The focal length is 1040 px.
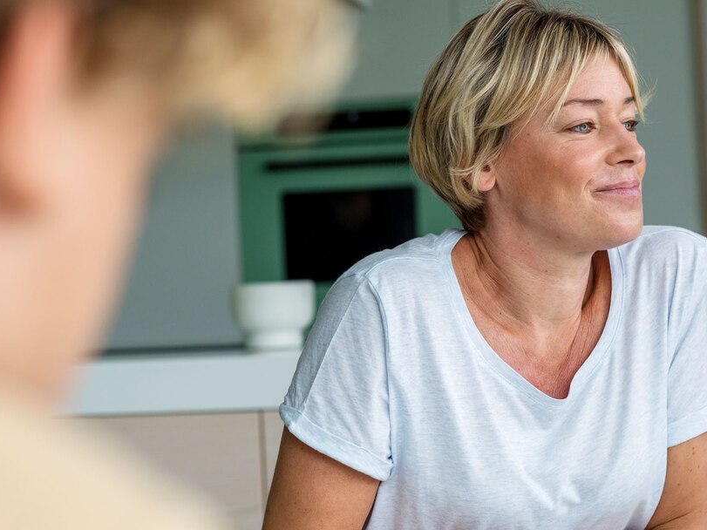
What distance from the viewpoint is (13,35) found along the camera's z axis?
26 centimetres

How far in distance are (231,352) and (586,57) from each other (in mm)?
1540

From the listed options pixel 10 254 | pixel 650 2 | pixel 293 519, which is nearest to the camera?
pixel 10 254

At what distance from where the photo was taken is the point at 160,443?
256 cm

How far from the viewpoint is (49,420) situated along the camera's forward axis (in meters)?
0.24

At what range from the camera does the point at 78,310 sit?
286mm

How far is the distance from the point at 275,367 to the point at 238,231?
117 centimetres

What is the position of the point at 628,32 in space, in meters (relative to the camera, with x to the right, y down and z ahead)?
(0.89, -0.75, 3.39)

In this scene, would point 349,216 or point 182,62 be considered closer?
point 182,62

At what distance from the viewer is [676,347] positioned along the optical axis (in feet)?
4.67

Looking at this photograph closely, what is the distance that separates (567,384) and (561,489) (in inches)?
5.6

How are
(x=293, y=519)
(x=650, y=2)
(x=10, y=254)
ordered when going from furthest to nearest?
(x=650, y=2) > (x=293, y=519) > (x=10, y=254)

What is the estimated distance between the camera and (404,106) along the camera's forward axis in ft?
11.4

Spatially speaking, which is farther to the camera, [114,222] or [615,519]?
[615,519]

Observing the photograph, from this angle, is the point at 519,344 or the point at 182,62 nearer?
the point at 182,62

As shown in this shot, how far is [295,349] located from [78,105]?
234 cm

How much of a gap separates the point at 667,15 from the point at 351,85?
1029mm

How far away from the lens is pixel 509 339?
1.41 m

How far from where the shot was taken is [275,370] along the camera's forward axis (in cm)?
249

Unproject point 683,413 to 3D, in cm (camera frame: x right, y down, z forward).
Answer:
(44, 20, 139)

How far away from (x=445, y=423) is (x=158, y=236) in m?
2.45

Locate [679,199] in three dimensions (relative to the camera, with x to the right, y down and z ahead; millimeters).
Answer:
(1045, -211, 3371)

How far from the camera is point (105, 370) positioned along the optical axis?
2.55 metres
